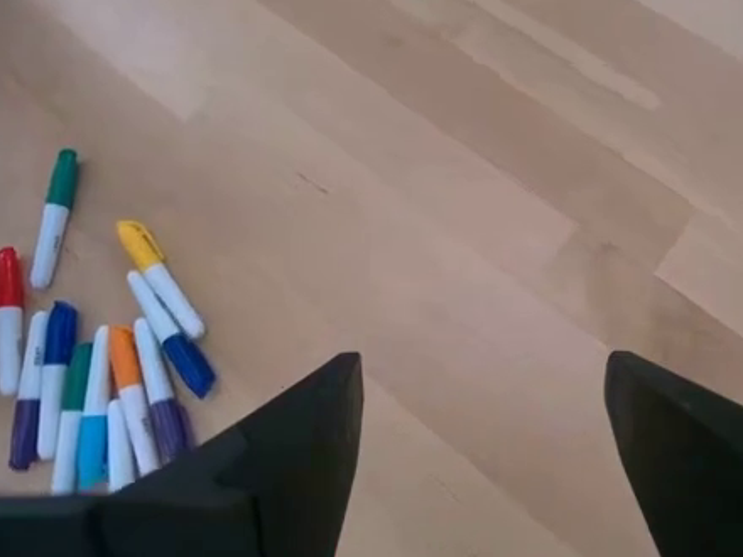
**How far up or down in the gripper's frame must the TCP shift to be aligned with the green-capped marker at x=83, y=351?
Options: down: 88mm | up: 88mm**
down: 88mm

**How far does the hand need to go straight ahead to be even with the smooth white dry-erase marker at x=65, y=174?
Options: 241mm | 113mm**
241mm

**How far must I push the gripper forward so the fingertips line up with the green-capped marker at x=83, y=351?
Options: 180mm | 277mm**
180mm

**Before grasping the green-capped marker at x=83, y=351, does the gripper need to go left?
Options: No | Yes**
Yes

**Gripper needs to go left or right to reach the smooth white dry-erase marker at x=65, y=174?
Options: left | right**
left

